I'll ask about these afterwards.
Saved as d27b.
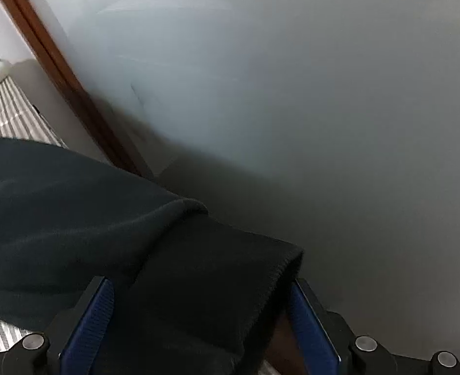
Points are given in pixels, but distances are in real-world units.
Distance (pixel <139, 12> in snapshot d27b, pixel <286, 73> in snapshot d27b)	15.3 centimeters
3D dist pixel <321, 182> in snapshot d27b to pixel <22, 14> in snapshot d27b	55.6 centimeters
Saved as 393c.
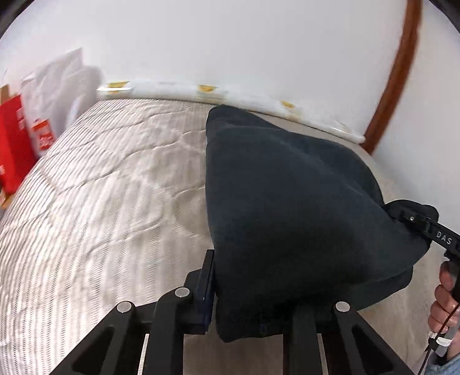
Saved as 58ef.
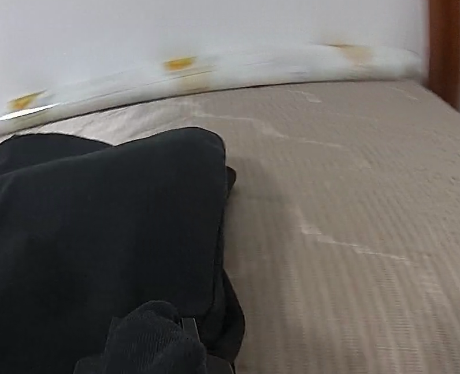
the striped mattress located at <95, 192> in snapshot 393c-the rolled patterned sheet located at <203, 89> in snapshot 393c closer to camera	the striped mattress
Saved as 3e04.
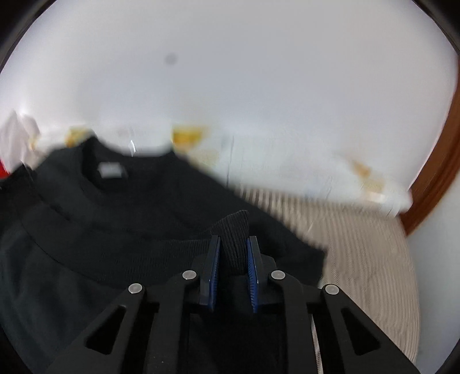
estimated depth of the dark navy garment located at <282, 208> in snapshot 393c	11.7 centimeters
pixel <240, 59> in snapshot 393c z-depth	42.4 centimeters
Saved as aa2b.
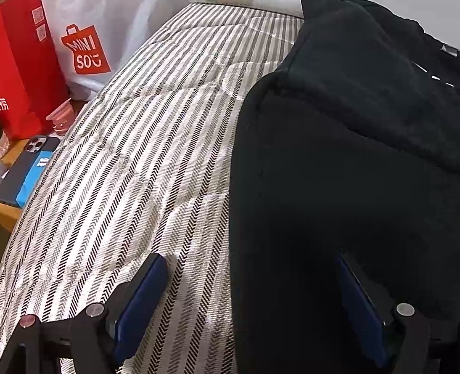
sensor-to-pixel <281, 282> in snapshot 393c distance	8.2 centimeters
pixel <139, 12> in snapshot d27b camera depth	23.6 centimeters
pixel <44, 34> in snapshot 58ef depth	49.6 centimeters
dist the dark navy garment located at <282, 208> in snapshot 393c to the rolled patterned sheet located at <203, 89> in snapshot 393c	41.9 centimeters
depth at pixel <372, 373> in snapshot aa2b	8.3 centimeters
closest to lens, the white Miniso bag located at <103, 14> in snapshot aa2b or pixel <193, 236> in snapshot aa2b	pixel <193, 236> in snapshot aa2b
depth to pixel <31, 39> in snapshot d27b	42.7 centimeters
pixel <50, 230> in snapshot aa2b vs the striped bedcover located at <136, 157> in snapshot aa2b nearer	pixel <50, 230> in snapshot aa2b
